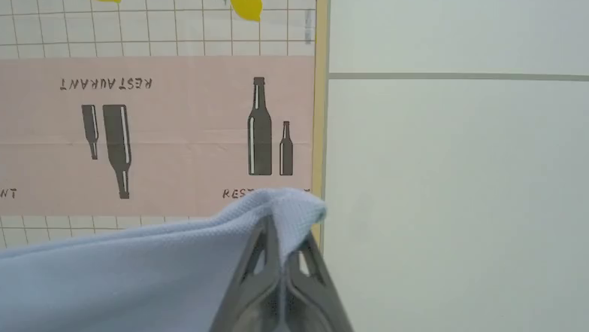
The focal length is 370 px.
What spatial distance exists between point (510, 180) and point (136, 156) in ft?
2.621

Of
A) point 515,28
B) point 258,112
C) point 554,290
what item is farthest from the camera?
point 554,290

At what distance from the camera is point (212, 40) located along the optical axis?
2.356 ft

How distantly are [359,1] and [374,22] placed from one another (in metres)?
0.052

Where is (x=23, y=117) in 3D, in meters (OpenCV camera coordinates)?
(-0.507, -0.091, 0.668)

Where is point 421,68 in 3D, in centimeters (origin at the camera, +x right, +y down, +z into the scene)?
(27.2, -20.8, 83.4)

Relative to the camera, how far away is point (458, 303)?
903mm

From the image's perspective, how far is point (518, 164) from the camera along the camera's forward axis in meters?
0.851

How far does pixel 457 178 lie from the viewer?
85.0 cm

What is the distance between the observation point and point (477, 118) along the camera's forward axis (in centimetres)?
83.2

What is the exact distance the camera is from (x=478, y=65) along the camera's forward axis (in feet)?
2.751

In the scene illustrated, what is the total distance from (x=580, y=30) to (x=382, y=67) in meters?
0.429

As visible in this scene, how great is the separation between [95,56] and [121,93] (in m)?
0.109

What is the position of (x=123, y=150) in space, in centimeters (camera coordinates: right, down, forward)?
(-32.1, -2.9, 68.5)

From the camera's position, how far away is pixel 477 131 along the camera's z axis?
838 millimetres

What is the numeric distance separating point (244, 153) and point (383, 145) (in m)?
0.320

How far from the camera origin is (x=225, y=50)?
71.8 cm

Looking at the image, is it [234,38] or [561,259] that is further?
[561,259]

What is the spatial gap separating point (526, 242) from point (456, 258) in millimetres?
165

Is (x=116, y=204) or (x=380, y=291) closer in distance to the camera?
(x=116, y=204)

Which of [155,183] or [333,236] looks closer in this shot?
[155,183]

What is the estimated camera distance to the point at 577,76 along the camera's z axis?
850 mm

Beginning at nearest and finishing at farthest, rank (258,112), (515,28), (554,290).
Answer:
(258,112), (515,28), (554,290)
